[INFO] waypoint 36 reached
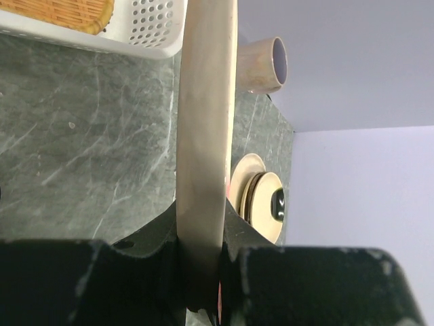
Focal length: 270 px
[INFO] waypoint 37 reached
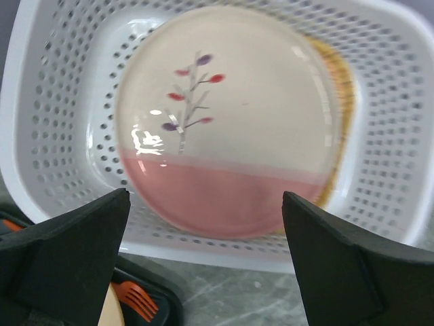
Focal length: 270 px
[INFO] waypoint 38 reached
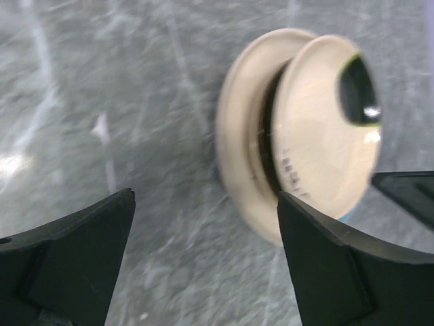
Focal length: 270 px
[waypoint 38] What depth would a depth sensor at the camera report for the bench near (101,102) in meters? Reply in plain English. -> About 0.211 m.
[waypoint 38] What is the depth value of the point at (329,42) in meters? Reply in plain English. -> That's 0.212 m.
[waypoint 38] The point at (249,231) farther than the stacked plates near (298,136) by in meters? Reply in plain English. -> 0.065 m behind.
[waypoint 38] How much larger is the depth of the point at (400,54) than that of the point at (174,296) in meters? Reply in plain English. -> By about 0.213 m.
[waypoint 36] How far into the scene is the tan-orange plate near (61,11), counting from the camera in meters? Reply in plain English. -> Approximately 0.233 m.
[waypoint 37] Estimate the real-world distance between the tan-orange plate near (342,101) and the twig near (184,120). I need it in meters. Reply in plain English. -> The distance is about 0.163 m.
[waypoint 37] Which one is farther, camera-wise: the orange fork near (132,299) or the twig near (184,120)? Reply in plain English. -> The orange fork is more distant.
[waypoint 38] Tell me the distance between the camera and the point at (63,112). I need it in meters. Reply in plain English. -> I'd estimate 0.198 m.
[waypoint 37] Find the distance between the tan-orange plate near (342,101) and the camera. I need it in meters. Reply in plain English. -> Somewhere near 0.270 m.
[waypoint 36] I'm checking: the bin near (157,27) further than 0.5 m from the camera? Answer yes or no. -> no
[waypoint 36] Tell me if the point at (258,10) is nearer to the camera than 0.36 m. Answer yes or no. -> no
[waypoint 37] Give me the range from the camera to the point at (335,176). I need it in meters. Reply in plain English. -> Somewhere near 0.271 m.
